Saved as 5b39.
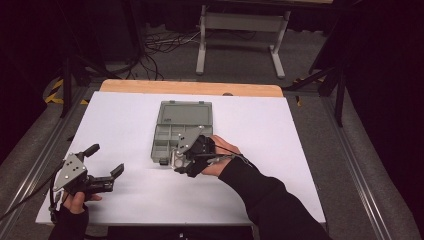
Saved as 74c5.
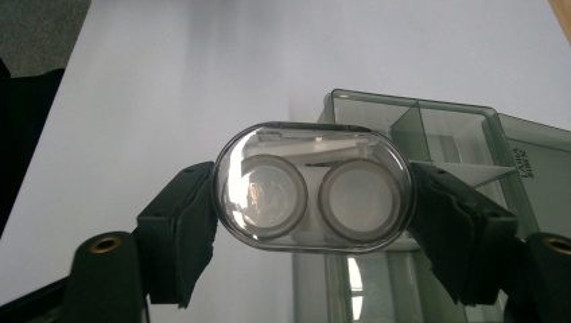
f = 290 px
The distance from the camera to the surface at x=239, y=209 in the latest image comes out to 81 mm.
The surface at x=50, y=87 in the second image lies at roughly 299 mm from the camera.
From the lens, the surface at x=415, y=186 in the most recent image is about 86 mm away.
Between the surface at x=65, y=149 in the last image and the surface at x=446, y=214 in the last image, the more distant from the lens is the surface at x=65, y=149 in the last image.
